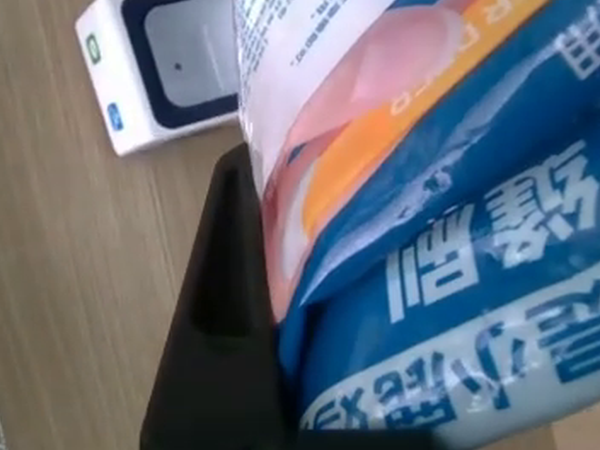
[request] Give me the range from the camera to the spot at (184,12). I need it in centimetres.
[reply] Around 32.2 cm.
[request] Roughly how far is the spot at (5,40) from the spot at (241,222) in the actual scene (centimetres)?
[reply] Somewhere around 30.7 cm.
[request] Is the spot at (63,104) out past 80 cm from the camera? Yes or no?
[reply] No
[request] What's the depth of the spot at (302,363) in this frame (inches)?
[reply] Roughly 3.0 in from the viewpoint.
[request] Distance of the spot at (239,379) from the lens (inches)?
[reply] It's about 2.8 in away.
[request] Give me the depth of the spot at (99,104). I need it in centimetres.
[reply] Looks like 35.2 cm.
